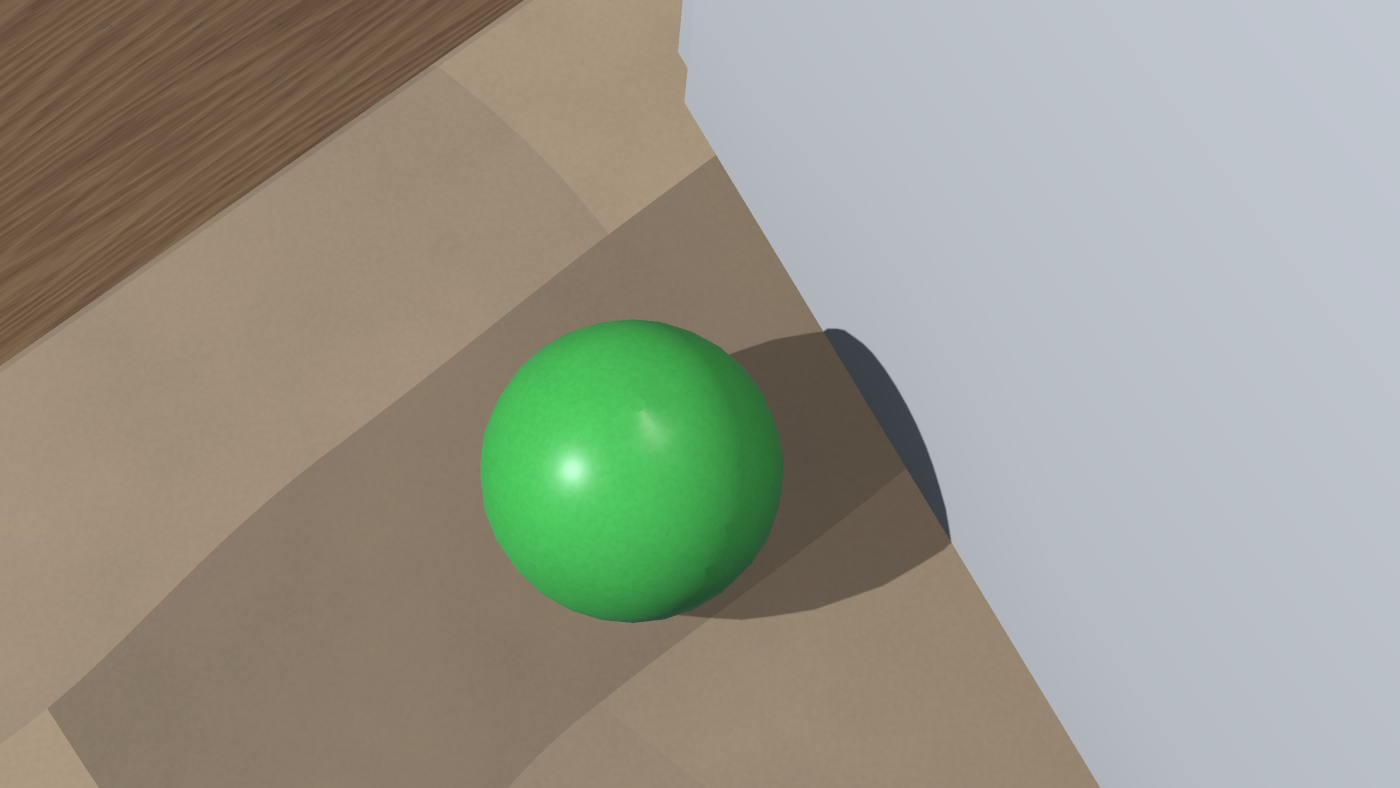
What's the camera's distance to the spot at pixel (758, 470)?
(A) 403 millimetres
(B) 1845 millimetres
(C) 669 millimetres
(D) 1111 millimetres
(A) 403 millimetres
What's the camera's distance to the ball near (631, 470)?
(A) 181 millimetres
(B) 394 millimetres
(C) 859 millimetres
(B) 394 millimetres
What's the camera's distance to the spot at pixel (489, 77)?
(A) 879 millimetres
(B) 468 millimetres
(B) 468 millimetres
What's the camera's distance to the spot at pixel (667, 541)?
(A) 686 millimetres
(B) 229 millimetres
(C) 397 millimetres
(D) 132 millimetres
(C) 397 millimetres
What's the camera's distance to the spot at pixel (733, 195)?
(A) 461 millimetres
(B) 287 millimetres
(A) 461 millimetres
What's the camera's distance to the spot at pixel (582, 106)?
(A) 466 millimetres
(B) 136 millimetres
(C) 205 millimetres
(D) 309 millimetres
(A) 466 millimetres
